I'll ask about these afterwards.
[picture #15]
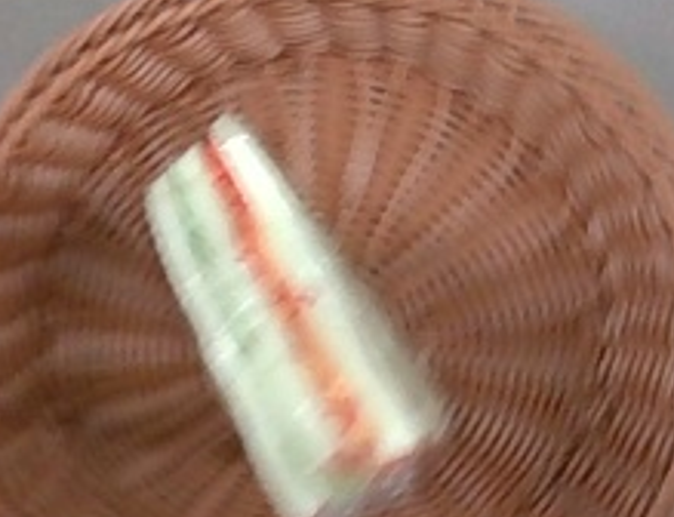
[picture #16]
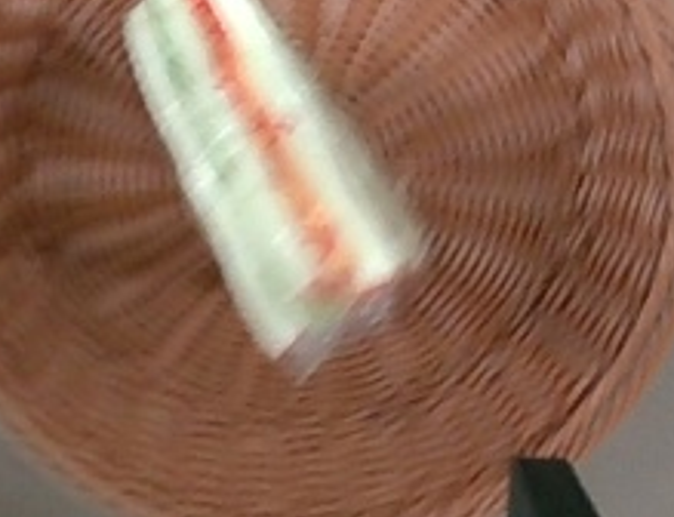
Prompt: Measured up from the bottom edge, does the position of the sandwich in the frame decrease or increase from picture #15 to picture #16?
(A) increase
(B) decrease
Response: (A) increase

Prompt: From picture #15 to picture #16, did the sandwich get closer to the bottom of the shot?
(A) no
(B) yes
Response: (A) no

